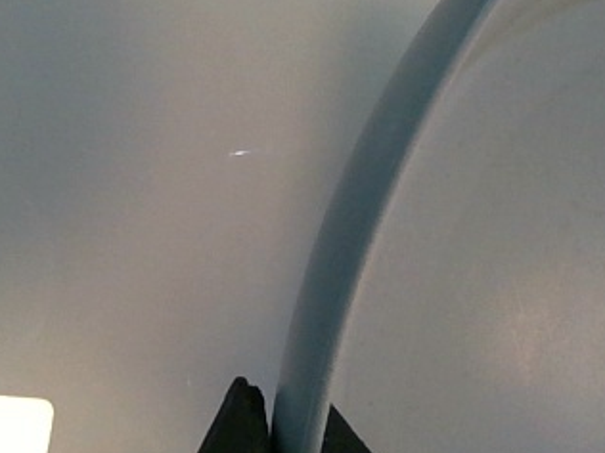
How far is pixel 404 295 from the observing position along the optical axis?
0.12 meters

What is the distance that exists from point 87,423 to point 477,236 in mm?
265

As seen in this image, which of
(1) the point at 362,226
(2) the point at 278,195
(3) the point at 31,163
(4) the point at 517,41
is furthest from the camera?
(2) the point at 278,195

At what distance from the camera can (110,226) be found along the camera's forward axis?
355 mm

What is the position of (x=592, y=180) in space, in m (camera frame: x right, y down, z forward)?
(0.052, -0.008, 0.145)

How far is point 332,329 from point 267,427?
1.3 centimetres

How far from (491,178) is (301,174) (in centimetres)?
30.4

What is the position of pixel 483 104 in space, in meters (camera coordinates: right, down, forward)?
(0.028, -0.019, 0.125)

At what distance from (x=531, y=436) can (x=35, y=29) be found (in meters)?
0.28

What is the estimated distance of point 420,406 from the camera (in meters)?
0.13

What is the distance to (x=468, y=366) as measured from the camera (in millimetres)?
132

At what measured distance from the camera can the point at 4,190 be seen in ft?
1.06

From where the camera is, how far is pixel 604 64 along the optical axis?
0.14 metres

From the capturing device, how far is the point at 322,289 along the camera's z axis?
0.09m

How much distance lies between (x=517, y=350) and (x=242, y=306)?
273 millimetres

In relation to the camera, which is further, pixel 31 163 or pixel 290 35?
pixel 290 35

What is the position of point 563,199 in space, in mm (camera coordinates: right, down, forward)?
(45, -5, 141)

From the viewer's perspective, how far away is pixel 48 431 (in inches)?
13.02

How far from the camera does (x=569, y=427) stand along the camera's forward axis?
0.505 ft

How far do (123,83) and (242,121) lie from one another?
0.232 ft

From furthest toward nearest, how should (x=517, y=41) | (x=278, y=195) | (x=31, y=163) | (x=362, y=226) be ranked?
(x=278, y=195) > (x=31, y=163) > (x=517, y=41) > (x=362, y=226)

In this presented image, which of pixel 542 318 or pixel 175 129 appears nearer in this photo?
pixel 542 318

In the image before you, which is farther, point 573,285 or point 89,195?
point 89,195
